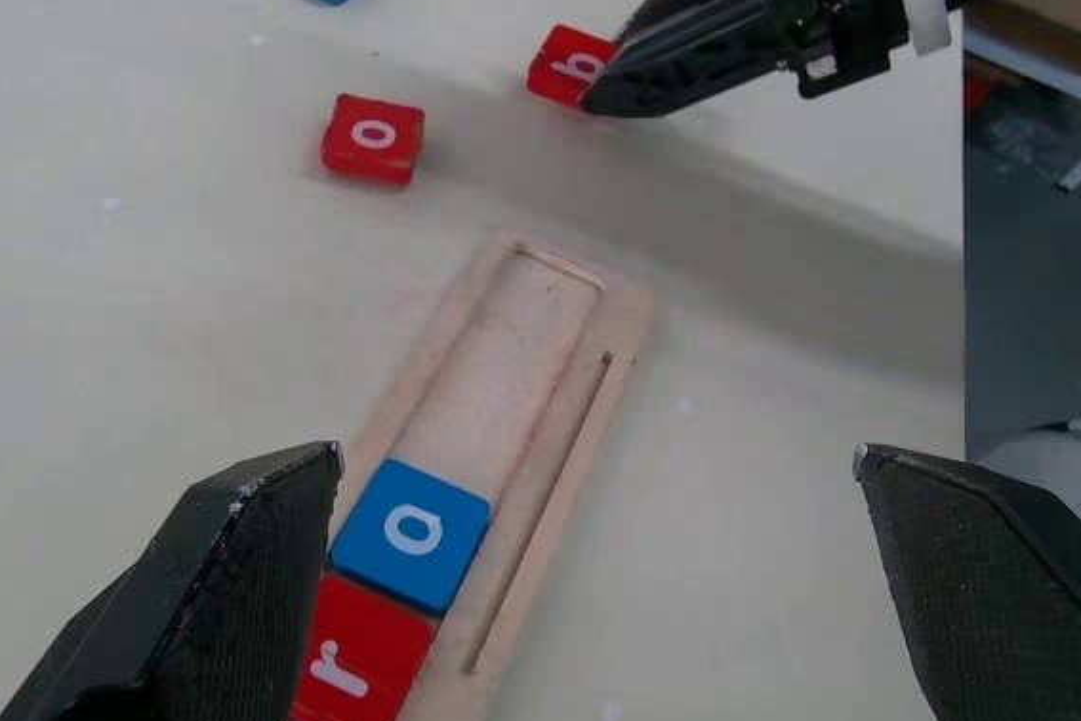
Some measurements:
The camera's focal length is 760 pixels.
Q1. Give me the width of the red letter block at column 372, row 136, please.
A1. About 30 mm.

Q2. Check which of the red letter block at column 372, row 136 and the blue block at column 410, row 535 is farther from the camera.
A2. The red letter block.

